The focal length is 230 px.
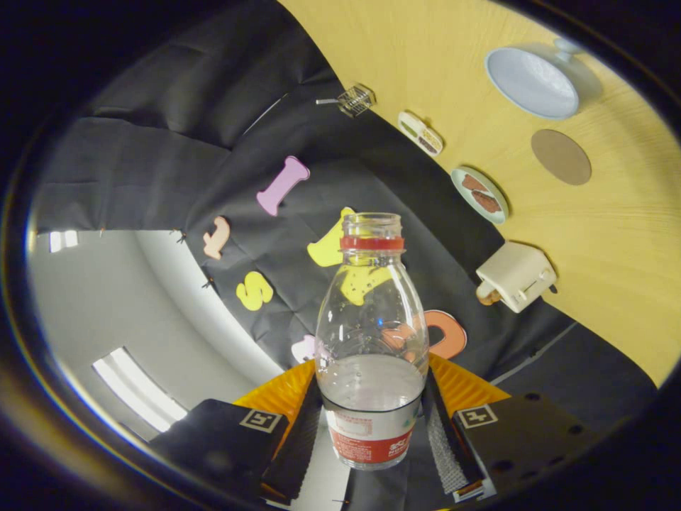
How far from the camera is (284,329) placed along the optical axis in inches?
47.48

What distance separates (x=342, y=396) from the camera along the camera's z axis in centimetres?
9.2

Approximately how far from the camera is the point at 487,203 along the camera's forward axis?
1.523 ft

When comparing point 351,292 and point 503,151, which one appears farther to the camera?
point 503,151

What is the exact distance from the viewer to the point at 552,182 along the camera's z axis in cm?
20.6

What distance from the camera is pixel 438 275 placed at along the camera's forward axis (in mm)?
785

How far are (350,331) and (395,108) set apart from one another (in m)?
0.65

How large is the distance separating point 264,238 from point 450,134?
942 millimetres

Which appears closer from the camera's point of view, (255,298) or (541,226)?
(541,226)

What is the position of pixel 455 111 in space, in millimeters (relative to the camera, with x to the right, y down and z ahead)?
(187, -293, 291)

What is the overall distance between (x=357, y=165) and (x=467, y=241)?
1.699ft

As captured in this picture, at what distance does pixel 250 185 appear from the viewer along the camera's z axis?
3.472 ft

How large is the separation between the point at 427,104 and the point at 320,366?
513 mm

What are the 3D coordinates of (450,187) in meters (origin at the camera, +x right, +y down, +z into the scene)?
(0.368, -0.271, 0.700)

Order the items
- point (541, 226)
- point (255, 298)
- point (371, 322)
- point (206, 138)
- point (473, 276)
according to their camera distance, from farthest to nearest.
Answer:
point (255, 298)
point (206, 138)
point (473, 276)
point (541, 226)
point (371, 322)

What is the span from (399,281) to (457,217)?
733mm

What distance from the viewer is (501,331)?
717mm

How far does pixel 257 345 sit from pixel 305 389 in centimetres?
144.3

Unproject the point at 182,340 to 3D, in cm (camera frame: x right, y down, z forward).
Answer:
(-98.1, 56.2, 107.8)

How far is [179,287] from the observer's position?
1371 mm

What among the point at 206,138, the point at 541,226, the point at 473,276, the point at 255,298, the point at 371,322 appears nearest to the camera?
the point at 371,322

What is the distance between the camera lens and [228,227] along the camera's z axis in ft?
3.92

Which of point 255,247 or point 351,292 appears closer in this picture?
point 351,292
